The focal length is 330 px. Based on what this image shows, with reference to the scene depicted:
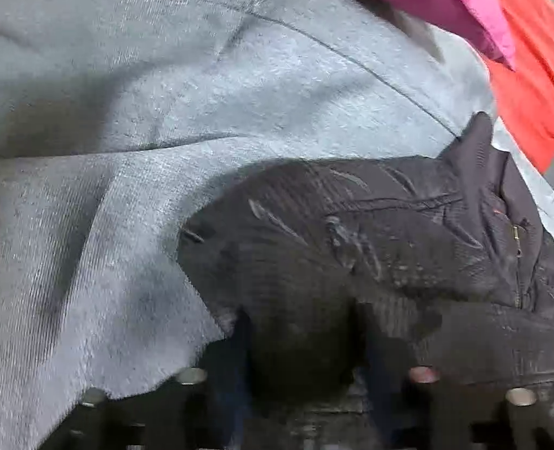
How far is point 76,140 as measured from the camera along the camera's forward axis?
0.14 meters

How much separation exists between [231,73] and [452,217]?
17.2cm

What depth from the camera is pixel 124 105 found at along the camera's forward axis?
0.517 ft

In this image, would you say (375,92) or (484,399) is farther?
(375,92)

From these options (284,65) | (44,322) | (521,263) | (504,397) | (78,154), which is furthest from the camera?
(521,263)

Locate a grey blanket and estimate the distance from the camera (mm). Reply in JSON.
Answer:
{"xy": [88, 138], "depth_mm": 145}

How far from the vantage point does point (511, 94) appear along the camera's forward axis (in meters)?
0.42

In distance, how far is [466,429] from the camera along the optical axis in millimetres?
53

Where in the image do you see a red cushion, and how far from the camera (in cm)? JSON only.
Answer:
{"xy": [536, 62], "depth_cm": 40.5}

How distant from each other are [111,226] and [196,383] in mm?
81

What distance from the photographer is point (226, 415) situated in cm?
7.4

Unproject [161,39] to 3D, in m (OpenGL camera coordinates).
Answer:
(-0.065, 0.101, -0.154)

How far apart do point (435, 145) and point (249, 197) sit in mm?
177

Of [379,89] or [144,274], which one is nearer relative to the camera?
[144,274]

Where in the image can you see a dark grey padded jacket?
[391,235]

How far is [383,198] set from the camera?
0.597 feet

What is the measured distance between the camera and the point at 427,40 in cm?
24.7

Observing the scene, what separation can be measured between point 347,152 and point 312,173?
0.173 feet

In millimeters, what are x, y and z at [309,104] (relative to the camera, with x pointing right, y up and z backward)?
(19, 74, -193)

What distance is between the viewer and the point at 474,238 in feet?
0.70
